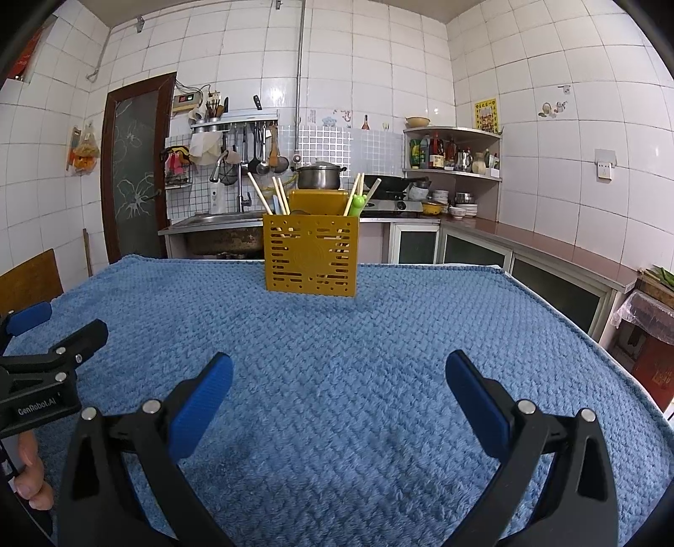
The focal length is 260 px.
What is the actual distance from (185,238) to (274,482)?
1.343 m

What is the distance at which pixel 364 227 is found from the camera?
4.486ft

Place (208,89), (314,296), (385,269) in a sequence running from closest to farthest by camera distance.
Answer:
(314,296) → (385,269) → (208,89)

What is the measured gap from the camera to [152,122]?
49.61 inches

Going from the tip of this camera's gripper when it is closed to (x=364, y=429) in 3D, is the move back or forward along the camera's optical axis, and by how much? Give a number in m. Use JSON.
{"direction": "forward", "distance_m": 0.052}

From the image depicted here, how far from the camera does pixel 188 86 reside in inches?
48.43

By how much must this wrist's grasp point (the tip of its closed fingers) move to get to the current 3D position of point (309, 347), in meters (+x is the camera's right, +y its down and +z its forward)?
(-0.033, 0.044, 0.159)

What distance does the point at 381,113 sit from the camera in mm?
1659

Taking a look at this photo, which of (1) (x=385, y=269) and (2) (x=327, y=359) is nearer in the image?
(2) (x=327, y=359)

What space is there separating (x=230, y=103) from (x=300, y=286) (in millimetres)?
1671

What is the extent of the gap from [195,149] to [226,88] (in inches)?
21.09

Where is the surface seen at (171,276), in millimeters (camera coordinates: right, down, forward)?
(-359, -1, 478)

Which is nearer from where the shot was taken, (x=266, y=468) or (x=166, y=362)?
(x=266, y=468)

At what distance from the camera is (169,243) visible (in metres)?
1.071

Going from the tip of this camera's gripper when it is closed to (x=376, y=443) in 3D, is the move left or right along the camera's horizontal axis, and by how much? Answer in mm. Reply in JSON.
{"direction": "right", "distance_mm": 29}

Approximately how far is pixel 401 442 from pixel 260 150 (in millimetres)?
1706

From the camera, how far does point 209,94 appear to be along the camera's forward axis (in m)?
1.286

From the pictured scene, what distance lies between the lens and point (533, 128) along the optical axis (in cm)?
108.9

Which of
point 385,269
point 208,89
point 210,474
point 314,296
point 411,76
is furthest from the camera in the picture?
point 411,76

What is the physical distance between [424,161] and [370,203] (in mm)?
743

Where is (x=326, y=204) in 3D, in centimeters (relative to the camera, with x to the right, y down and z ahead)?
(-1.9, -12.8, 44.7)

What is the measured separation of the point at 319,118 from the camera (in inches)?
61.63

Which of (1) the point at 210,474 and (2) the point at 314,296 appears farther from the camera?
(2) the point at 314,296

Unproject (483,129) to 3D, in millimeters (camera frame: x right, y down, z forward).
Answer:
(1124, -1134, 1527)

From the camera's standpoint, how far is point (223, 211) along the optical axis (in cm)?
156.9

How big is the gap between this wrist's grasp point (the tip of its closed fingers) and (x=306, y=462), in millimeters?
102

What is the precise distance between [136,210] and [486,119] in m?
2.718
